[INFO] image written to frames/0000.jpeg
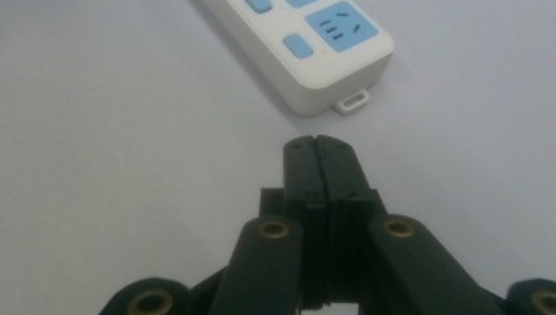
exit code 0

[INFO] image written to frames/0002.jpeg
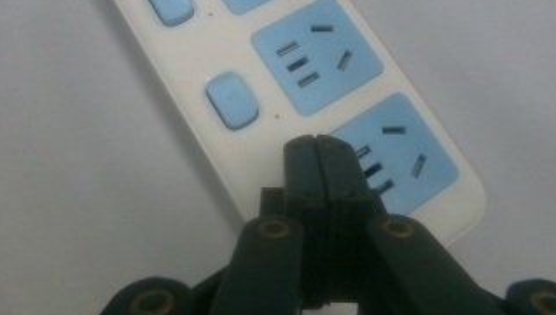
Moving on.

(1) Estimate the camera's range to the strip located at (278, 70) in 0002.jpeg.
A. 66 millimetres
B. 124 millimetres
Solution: B
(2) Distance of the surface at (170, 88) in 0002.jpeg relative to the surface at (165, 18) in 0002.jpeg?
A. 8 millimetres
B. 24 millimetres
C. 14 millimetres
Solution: B
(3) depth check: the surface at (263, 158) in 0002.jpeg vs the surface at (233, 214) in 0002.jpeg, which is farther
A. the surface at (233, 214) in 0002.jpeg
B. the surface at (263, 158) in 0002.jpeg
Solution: A
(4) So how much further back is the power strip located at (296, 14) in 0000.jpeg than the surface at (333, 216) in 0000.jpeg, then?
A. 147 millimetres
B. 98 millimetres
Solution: A
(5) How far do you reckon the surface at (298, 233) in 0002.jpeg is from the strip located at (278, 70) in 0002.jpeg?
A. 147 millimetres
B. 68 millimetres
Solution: B
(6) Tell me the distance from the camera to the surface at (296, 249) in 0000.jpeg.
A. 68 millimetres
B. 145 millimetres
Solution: A
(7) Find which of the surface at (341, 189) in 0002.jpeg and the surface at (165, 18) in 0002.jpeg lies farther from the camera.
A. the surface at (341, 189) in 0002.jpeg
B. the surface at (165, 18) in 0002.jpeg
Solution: B
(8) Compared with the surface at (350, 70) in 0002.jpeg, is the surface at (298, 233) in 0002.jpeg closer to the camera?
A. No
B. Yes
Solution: B
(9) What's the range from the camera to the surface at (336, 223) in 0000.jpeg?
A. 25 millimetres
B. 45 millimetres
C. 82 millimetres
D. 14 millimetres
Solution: C
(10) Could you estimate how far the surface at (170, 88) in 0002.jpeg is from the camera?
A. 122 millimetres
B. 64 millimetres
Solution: A
